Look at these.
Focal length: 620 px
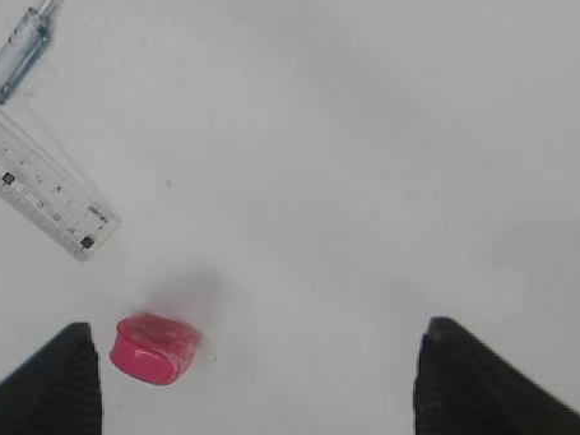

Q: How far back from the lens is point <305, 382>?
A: Roughly 33.2 cm
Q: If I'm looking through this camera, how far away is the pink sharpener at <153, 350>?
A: Roughly 29.5 cm
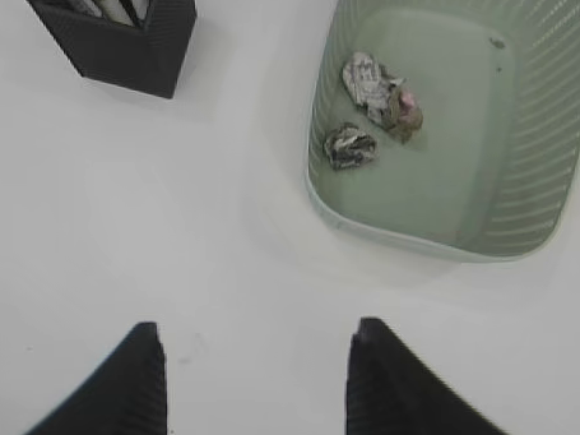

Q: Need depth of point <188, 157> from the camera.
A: Roughly 45.3 cm
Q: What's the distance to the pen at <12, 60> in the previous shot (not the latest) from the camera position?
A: Roughly 29.8 cm
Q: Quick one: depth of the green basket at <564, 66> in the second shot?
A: Roughly 41.3 cm
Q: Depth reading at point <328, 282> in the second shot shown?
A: Roughly 44.0 cm
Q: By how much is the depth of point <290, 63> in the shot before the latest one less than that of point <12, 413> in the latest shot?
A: 11.6 cm
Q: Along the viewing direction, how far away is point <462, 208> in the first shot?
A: Roughly 31.0 cm
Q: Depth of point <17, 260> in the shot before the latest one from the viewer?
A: Roughly 32.6 cm
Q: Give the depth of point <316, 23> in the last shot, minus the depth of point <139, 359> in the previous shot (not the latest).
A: 18.0 cm
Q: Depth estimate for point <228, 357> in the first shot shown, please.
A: Roughly 33.1 cm
